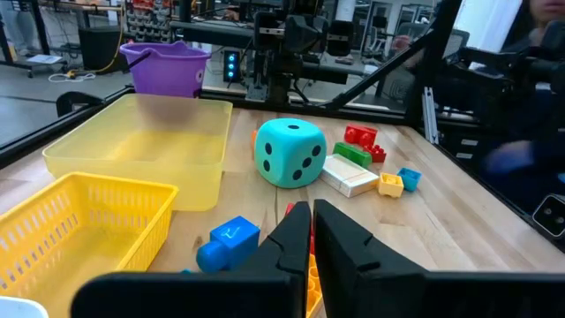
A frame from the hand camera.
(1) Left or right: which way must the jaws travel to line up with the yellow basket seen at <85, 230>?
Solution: Left.
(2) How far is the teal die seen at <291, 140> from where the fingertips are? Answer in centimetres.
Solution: Roughly 26.8 cm.
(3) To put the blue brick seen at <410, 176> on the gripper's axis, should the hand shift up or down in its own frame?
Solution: Down.
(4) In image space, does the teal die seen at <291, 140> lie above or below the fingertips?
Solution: Above.
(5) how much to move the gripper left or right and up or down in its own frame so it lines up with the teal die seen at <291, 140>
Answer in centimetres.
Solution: Left: 0.2 cm, then down: 4.6 cm.
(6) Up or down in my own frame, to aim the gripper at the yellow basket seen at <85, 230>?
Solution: Down.
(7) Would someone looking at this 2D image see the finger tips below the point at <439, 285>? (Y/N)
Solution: N.
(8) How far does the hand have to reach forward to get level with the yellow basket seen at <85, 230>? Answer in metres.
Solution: Roughly 0.154 m.
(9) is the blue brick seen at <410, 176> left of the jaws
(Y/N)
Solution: N.
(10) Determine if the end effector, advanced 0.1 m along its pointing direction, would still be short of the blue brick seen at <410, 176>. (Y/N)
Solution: Y.
